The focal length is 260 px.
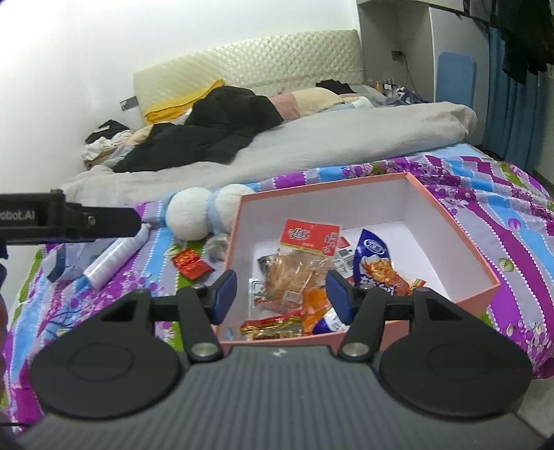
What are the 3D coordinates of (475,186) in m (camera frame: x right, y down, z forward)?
(0.509, -0.072, 0.533)

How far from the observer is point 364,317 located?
7.2cm

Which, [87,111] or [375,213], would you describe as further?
[87,111]

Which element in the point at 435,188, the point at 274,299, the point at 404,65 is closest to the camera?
the point at 274,299

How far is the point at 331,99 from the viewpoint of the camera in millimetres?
1178

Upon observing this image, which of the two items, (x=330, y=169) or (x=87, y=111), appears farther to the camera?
(x=87, y=111)

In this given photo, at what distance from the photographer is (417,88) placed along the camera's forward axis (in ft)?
5.600

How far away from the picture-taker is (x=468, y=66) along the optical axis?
111.5 centimetres

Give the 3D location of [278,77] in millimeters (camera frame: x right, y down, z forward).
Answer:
(-19, -1028, 1749)

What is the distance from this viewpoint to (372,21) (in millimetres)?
1563

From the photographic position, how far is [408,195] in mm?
472

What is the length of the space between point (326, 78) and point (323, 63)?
0.388 ft

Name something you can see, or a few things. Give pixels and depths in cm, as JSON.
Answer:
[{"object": "blue packet", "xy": [376, 258], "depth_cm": 32.5}]

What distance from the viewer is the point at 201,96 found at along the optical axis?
1.647 meters

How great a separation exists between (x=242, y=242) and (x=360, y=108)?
0.851 meters

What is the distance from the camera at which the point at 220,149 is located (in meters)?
0.837

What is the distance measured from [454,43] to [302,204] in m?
1.970

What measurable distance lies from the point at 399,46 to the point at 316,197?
2066mm
